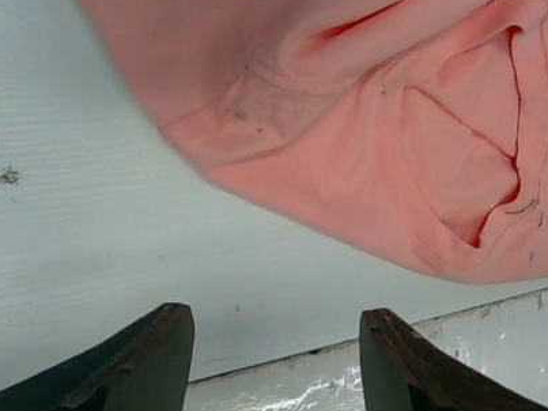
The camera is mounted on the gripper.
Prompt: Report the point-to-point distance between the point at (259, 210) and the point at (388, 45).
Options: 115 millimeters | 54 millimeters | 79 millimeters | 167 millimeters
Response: 115 millimeters

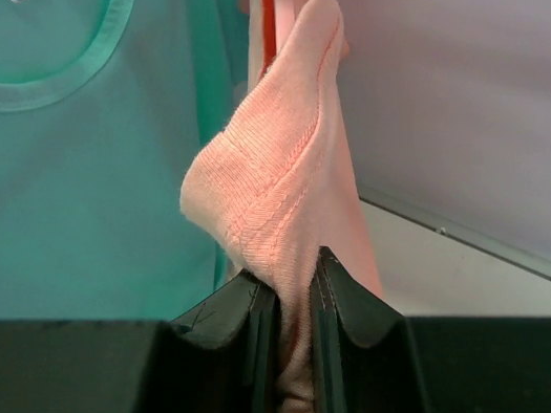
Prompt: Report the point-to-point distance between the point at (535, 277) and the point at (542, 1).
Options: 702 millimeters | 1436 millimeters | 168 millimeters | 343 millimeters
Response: 343 millimeters

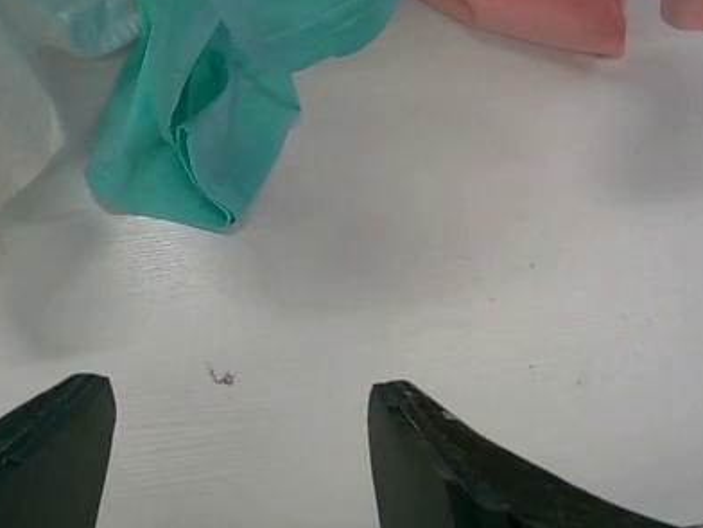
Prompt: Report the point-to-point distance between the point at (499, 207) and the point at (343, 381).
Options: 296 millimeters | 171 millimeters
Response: 171 millimeters

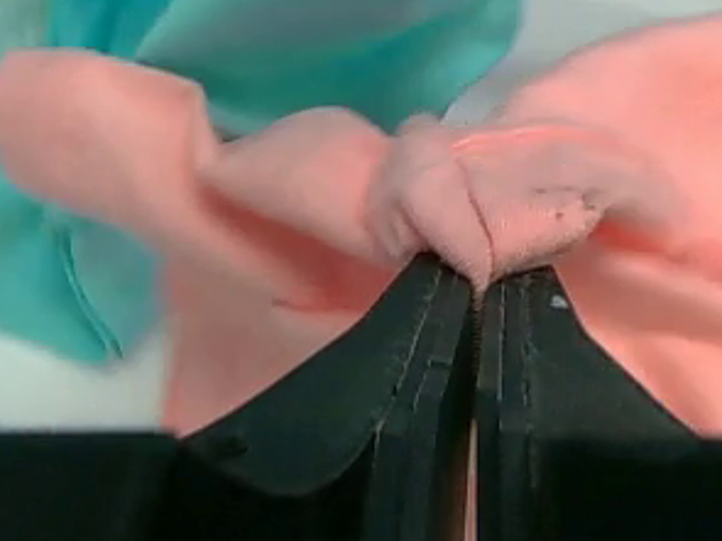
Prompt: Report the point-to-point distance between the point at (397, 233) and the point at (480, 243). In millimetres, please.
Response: 15 millimeters

